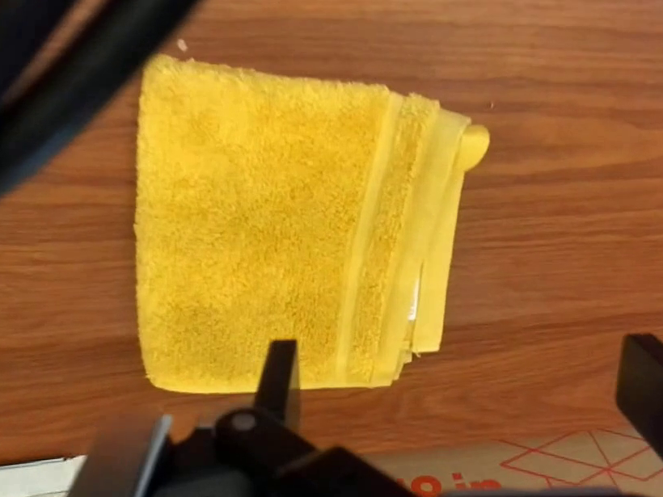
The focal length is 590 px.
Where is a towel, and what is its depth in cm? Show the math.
Pixel: (302, 170)
Opposite edges: (135, 218), (449, 261)
Span in the image = √((449 - 135)² + (261 - 218)²) = 317 px
True span ≈ 17.8 cm
Distance = focal length × true span / span in the image = 590 × 17.8 / 317 = 33.1 cm
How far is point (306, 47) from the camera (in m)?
0.309
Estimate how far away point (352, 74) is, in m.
0.318
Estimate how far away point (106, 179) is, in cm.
31.9
